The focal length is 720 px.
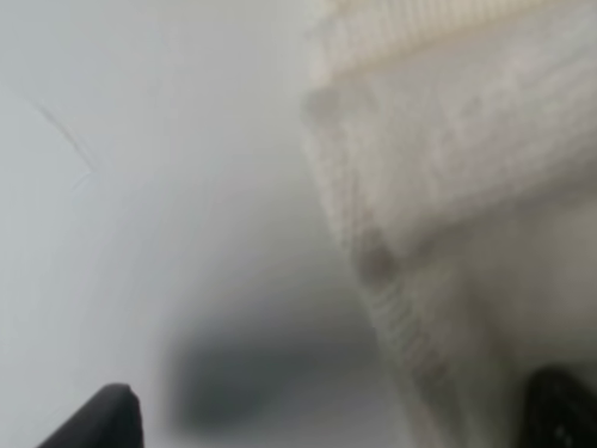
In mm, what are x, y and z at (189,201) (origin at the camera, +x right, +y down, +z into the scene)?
(-16, -3, 105)

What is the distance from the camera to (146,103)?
100 mm

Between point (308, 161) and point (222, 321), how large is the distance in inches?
1.14

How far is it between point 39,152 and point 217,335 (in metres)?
0.038

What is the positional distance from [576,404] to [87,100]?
0.077m

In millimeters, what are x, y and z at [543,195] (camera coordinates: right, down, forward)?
(33, -4, 99)

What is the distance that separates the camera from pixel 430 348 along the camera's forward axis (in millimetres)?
108

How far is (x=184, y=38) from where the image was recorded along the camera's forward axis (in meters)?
0.096

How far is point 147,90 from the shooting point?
0.099m

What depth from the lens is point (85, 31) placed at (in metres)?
0.097

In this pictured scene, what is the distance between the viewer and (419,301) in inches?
4.17

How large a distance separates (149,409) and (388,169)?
5.5cm

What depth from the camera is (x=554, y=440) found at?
10.0cm

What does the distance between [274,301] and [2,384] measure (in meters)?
0.047

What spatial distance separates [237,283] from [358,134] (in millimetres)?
30

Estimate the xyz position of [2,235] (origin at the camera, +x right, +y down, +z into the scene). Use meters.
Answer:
(-0.045, 0.002, 0.111)

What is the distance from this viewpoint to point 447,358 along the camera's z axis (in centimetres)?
10.8

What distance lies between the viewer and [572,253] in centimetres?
10.3
